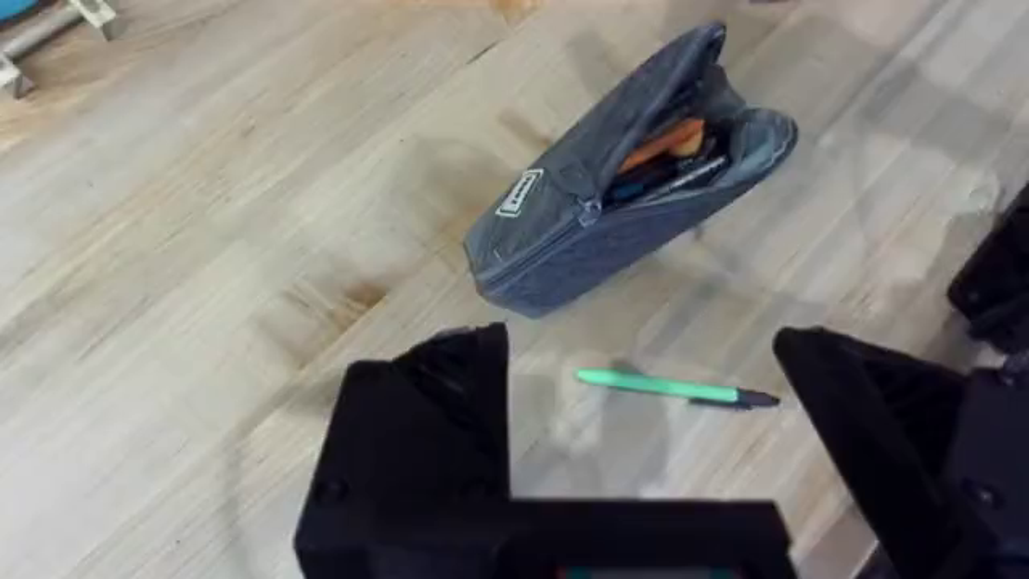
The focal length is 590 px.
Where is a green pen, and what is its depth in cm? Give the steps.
Position in the image: (676, 386)
Edges: (576, 374), (778, 404)
Apparent span = √((778 - 576)² + (404 - 374)²) = 204 px
Real span ≈ 14.6 cm
Distance = focal length × real span / apparent span = 590 × 14.6 / 204 = 42.2 cm
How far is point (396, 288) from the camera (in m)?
0.390
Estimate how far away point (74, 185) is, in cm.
37.1
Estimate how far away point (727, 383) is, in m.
0.415
